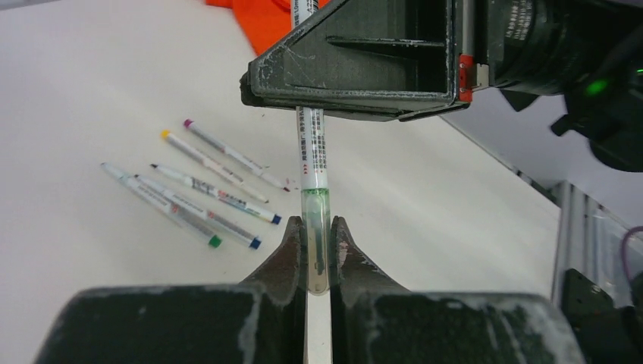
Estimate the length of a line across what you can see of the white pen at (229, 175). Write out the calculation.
Physical size: about 12.8 cm
Edge pixels: (163, 132), (267, 201)
Size in pixels = sqrt((267 - 163)^2 + (201 - 132)^2) = 125 px
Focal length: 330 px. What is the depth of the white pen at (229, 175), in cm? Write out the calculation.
Depth = focal length * physical size / size in pixels = 330 * 12.8 / 125 = 33.8 cm
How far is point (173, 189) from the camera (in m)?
0.310
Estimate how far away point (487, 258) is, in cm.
40.8
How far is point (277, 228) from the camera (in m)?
0.328
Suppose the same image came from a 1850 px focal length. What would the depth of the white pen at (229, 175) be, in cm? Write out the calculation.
Depth = focal length * physical size / size in pixels = 1850 * 12.8 / 125 = 189.4 cm
